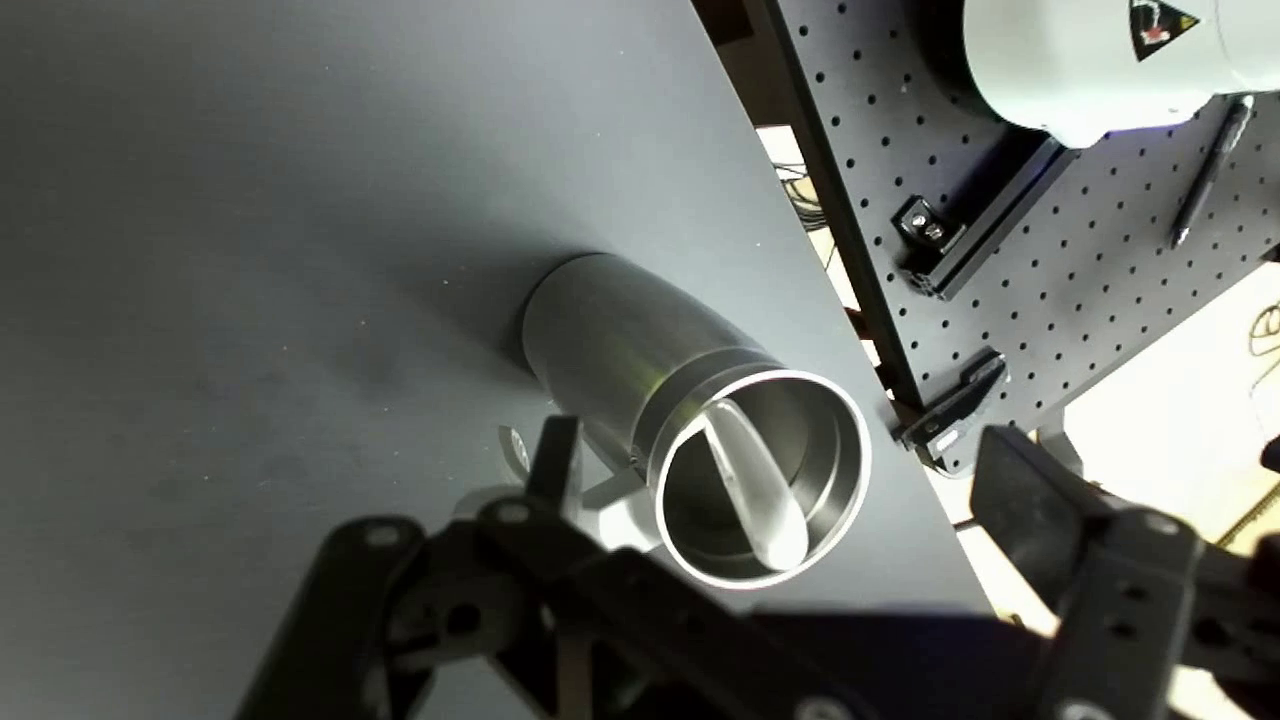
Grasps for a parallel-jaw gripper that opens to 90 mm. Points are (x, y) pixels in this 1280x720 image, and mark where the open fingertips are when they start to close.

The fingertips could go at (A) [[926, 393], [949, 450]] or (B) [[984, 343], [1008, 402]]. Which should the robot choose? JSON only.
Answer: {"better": "A", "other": "off_balance"}

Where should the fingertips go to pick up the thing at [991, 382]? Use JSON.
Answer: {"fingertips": [[936, 373], [956, 455]]}

